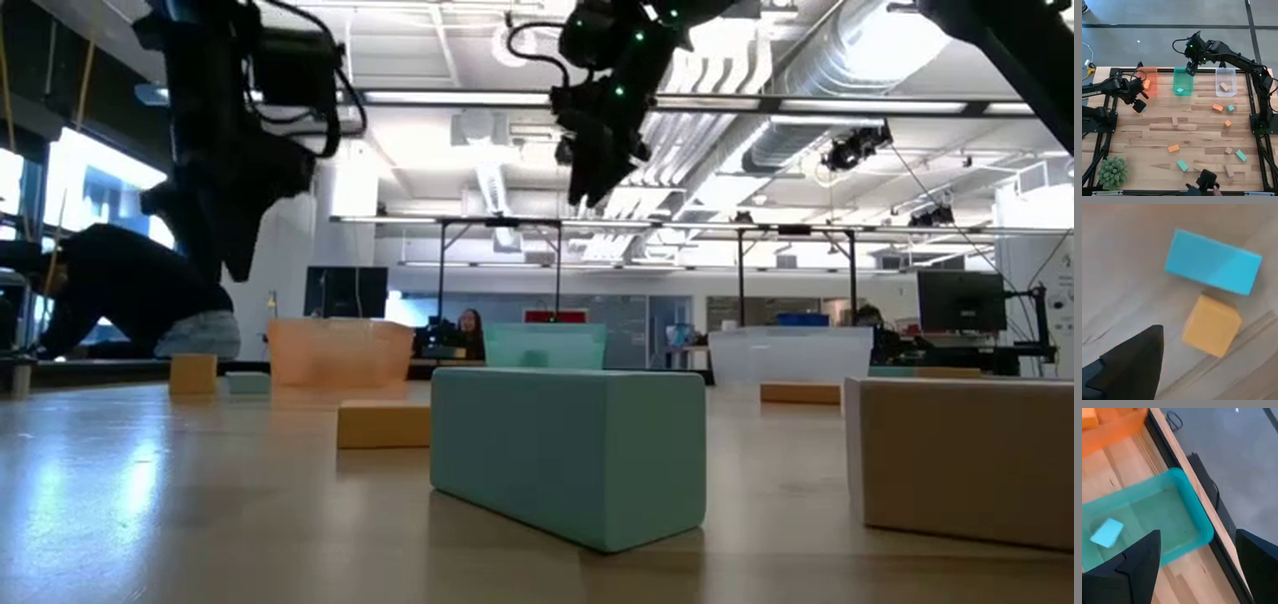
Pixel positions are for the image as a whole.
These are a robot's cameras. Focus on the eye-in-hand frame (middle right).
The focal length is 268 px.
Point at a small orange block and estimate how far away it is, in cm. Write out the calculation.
Location: (1212, 325)
Edges: (1189, 315), (1235, 336)
Size in the image = sqrt((1235 - 1189)^2 + (336 - 315)^2) = 51 px
Actual size ≈ 3.3 cm
Distance = focal length * actual size / size in the image = 268 * 3.3 / 51 = 17.3 cm
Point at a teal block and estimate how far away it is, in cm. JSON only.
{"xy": [1213, 263], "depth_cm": 17.6}
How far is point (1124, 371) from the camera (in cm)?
6.8
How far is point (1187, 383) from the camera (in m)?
0.207
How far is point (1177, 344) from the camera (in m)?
0.200
